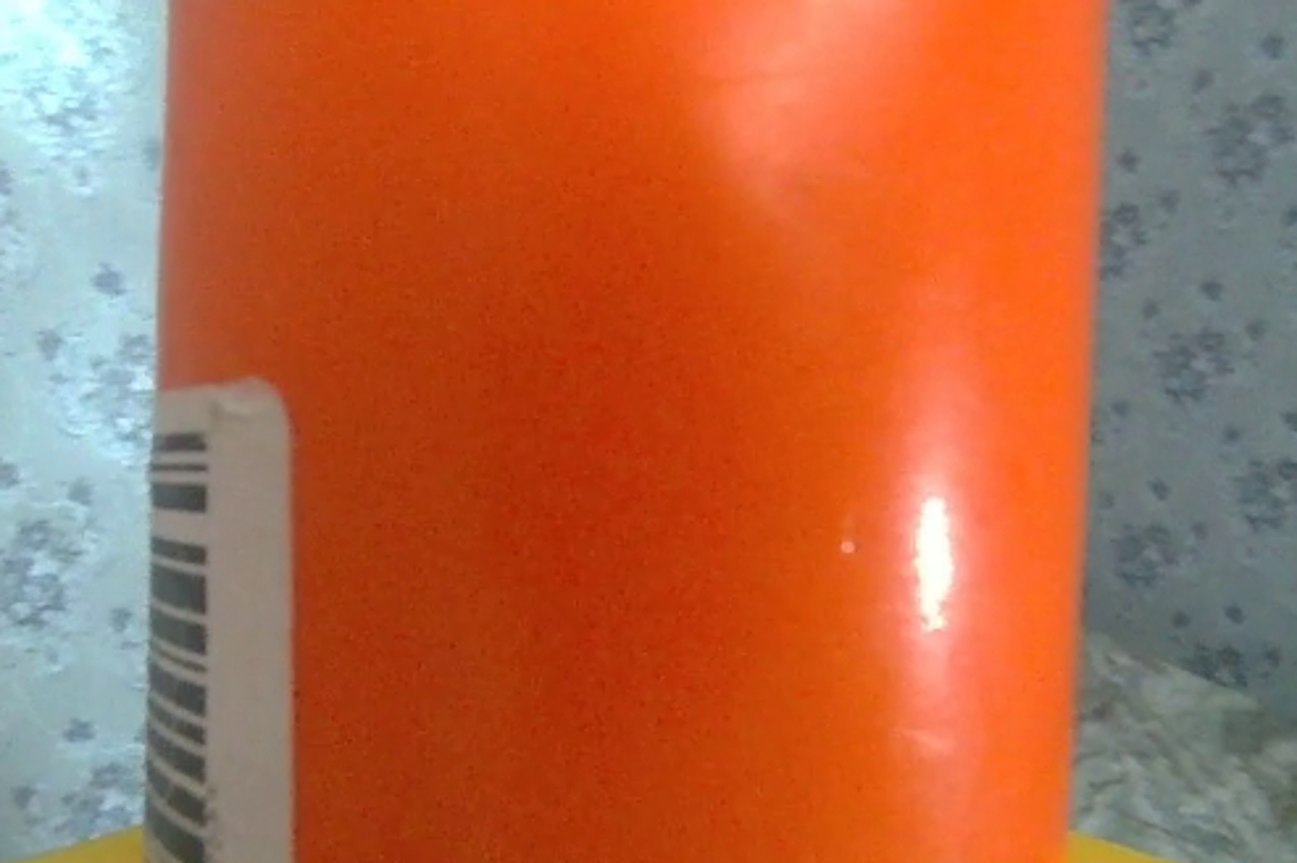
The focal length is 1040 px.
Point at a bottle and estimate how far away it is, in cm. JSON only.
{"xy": [630, 435], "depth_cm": 4.4}
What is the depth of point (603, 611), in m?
0.045
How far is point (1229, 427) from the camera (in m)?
0.599
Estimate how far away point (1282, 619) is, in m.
0.611
